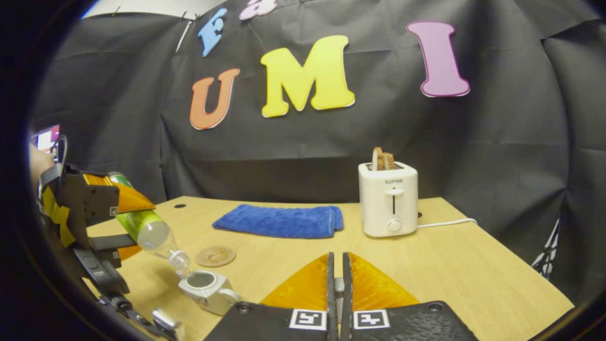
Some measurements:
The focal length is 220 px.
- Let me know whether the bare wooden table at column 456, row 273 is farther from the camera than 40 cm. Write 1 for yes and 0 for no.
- 0
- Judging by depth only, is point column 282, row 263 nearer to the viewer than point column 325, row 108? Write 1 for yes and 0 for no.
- 1
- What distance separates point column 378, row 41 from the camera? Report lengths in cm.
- 53.2 cm.
